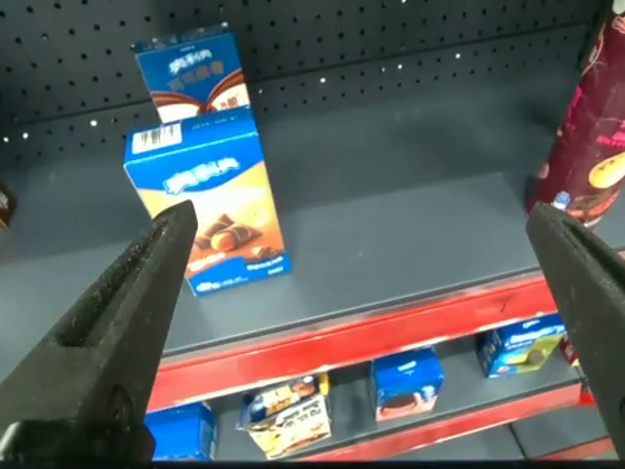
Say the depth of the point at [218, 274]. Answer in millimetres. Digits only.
359

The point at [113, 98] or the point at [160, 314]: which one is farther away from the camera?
point at [113, 98]

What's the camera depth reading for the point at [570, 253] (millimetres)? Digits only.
99

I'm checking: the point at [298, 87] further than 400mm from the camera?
Yes.

